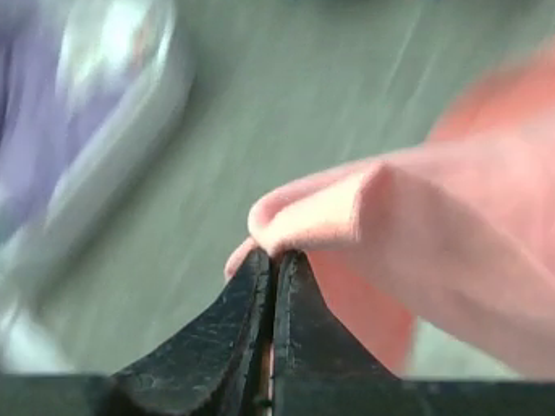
Operator: Give the depth of pixel (175, 382) relative to the camera. Give it in mm. Tell me briefly.
Robot: The photo places pixel (175, 382) at a depth of 75 millimeters.
Operator: Can you tell if pixel (194, 206) is more than 500 millimeters away from the camera?
Robot: yep
Operator: Estimate the distance from the camera to pixel (301, 266). Give it in mm. Tell me briefly.
Robot: The photo places pixel (301, 266) at a depth of 128 millimeters.
Operator: What distance separates pixel (330, 125) from the camera? Give it in mm. Tell me briefly.
Robot: The depth of pixel (330, 125) is 611 millimeters.
Operator: Along the viewing direction, how far away is pixel (492, 72)? Give it in mm. Tell me briefly.
Robot: In camera coordinates, pixel (492, 72) has a depth of 553 millimeters.
